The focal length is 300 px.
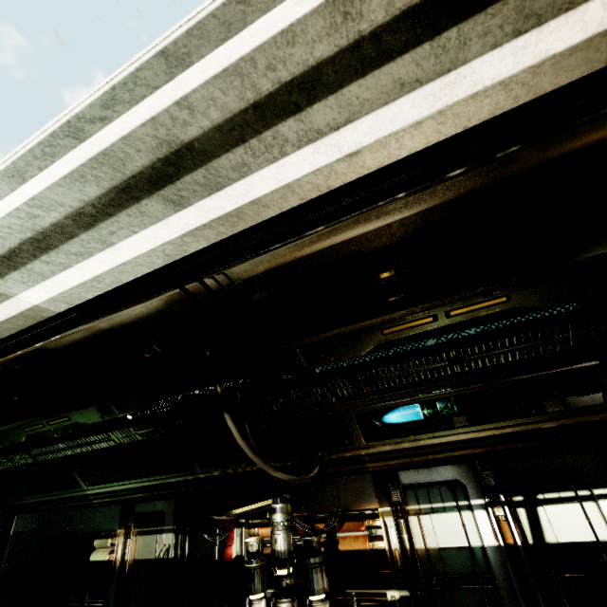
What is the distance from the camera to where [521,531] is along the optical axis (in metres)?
4.99

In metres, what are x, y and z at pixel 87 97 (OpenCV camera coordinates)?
(-0.50, -0.47, 0.70)

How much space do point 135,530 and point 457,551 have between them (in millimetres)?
7824

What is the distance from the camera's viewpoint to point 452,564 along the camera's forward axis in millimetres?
5160

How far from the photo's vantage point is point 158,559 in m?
7.21

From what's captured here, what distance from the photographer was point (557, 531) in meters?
4.80

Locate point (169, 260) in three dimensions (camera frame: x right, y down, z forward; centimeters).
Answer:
(-54, -17, 122)

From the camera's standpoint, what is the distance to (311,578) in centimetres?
460

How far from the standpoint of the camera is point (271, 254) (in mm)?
2287

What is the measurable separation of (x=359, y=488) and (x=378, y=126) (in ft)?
22.6

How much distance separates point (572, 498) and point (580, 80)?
660 cm

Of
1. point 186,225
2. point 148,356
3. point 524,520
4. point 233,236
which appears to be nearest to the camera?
point 186,225

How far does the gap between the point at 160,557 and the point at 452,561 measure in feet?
21.1

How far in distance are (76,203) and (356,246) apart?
2.13 meters

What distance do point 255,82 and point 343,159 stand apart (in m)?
0.32

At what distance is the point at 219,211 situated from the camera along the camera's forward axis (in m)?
1.04

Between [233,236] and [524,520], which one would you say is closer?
[233,236]

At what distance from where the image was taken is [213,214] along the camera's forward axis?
3.43ft

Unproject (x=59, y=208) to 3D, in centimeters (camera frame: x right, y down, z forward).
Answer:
(-76, -30, 95)

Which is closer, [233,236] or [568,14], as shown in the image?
[568,14]

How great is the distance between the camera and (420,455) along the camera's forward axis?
509 cm

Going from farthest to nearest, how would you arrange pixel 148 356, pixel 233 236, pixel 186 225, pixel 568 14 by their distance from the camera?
pixel 148 356 > pixel 233 236 > pixel 186 225 > pixel 568 14
